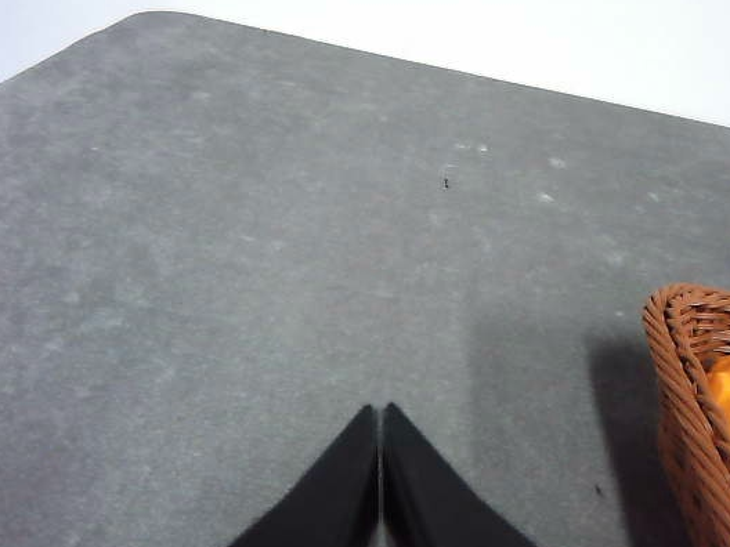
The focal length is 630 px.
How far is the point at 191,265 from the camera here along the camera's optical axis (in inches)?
13.62

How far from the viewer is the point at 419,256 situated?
15.42 inches

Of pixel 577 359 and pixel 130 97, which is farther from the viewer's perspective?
pixel 130 97

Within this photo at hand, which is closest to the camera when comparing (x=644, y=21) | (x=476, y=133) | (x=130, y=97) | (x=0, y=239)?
(x=0, y=239)

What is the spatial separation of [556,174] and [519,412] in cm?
28.8

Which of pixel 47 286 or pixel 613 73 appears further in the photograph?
pixel 613 73

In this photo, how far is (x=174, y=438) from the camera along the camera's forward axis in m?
0.255

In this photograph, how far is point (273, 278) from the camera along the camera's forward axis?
0.350 metres

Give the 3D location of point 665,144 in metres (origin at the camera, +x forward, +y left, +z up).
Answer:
(0.631, -0.306, 0.132)

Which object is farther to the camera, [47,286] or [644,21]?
[644,21]

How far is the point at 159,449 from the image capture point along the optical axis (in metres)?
0.250

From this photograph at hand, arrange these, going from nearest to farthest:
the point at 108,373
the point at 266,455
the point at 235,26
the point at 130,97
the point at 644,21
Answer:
the point at 266,455, the point at 108,373, the point at 130,97, the point at 644,21, the point at 235,26

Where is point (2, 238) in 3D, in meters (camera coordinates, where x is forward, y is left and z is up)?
(0.339, 0.190, 0.019)

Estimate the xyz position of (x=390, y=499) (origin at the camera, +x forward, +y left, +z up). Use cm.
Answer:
(10.0, -0.4, -3.6)

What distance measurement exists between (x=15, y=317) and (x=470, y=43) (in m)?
0.566

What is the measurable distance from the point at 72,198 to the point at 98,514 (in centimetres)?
21.6

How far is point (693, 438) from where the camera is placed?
20.9 centimetres

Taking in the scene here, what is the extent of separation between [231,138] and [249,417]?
272 millimetres

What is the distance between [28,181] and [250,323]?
179mm

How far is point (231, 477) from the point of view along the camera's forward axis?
0.802 feet

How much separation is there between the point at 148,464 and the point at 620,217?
15.12 inches

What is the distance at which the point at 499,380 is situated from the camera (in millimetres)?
312

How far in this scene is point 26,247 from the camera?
0.335 meters
